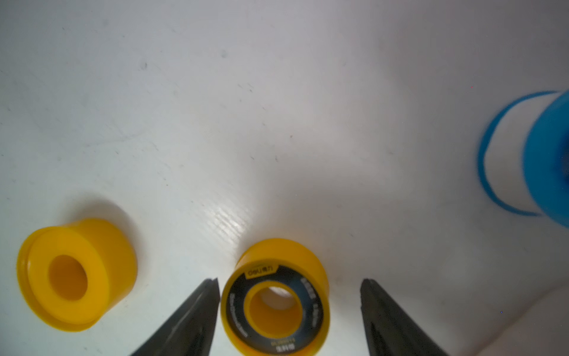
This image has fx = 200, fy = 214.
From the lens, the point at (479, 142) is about 0.095 meters away.
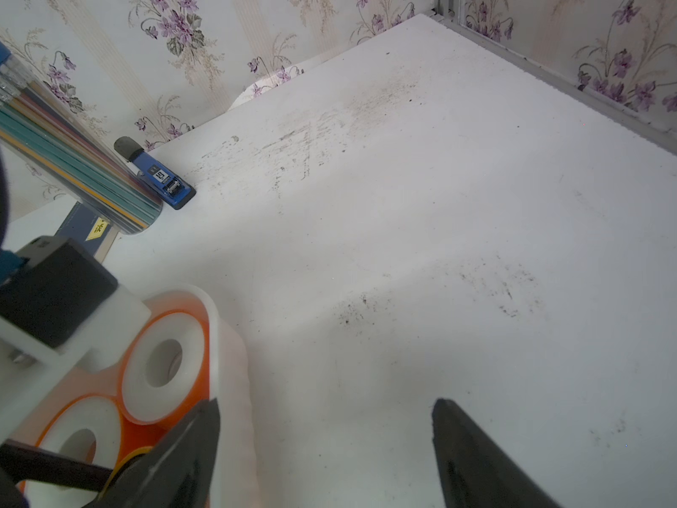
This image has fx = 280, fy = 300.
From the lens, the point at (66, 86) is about 0.431 meters away.
